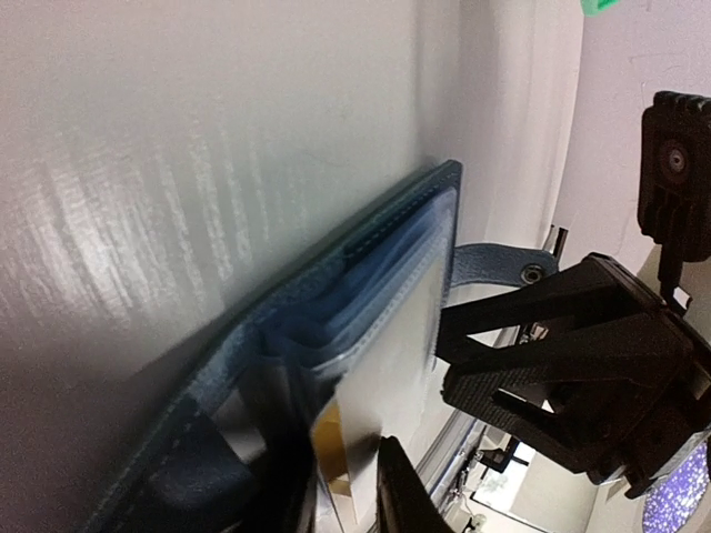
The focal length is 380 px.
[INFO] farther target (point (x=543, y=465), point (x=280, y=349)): point (x=543, y=465)
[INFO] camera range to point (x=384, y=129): 81 mm
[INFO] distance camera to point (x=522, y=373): 102 mm
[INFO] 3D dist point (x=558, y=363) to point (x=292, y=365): 83 mm
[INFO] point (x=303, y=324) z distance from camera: 61 mm
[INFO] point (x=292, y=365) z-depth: 62 mm
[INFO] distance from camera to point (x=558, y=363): 99 mm
